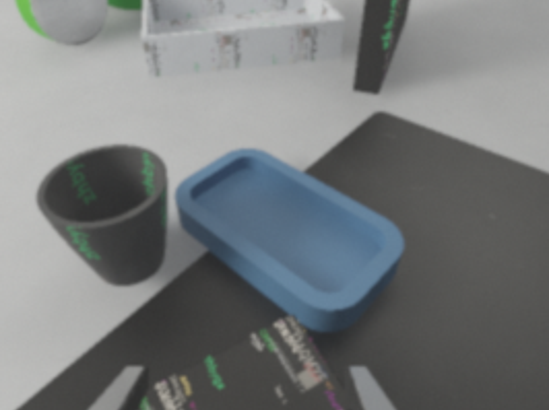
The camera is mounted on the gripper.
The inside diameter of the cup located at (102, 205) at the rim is 53 mm.
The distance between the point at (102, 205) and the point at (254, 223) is 85 mm.
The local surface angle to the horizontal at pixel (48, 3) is 90 deg.
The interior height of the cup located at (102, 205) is 53 mm.
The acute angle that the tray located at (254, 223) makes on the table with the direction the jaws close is 43 deg.
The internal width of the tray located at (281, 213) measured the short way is 53 mm.
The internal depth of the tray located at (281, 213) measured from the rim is 11 mm.
